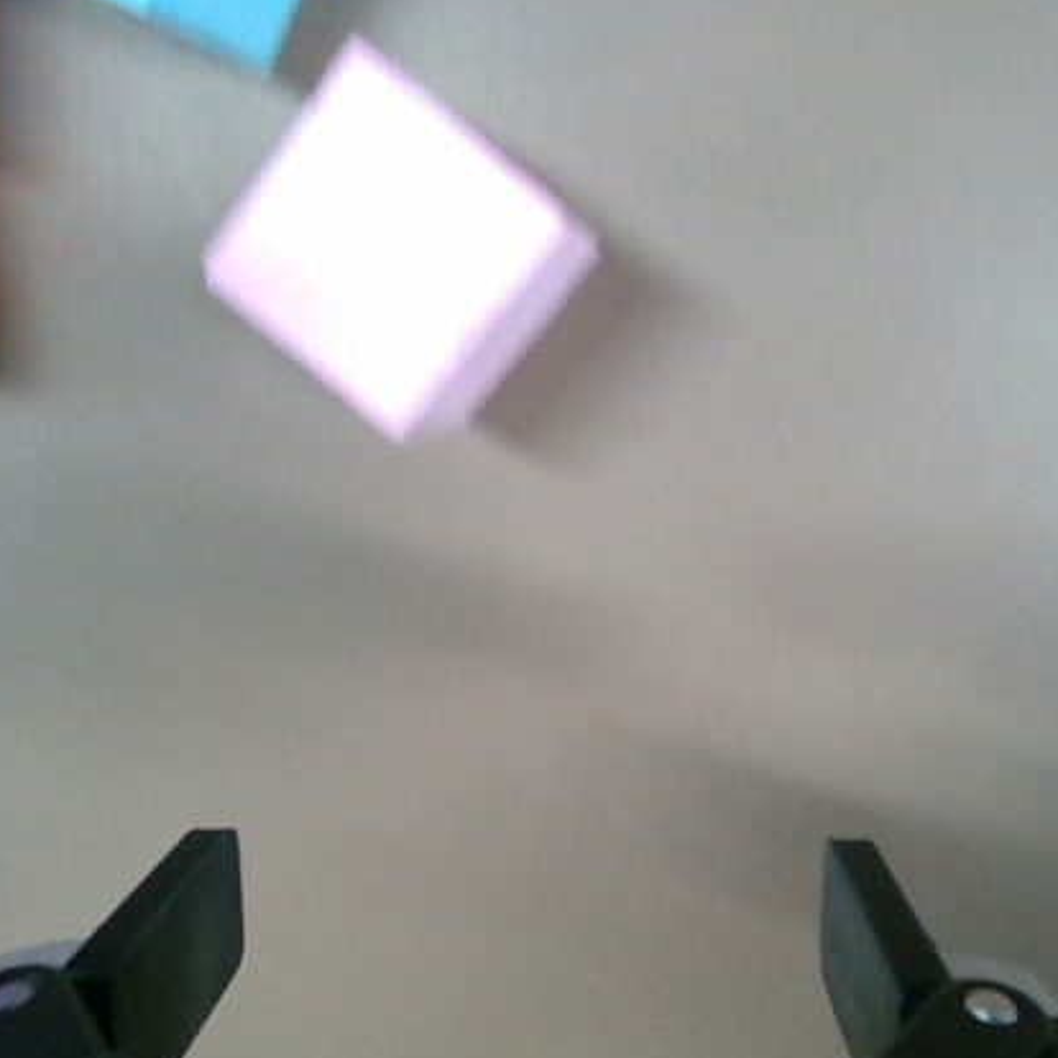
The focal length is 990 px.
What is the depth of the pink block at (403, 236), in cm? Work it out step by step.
Physical size: about 6.4 cm
Edge pixels: (300, 362), (483, 141)
Size in the image = sqrt((483 - 300)^2 + (362 - 141)^2) = 287 px
Depth = focal length * physical size / size in the image = 990 * 6.4 / 287 = 22.1 cm
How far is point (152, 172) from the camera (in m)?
0.285
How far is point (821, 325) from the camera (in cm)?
26.5
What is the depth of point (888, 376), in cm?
26.4
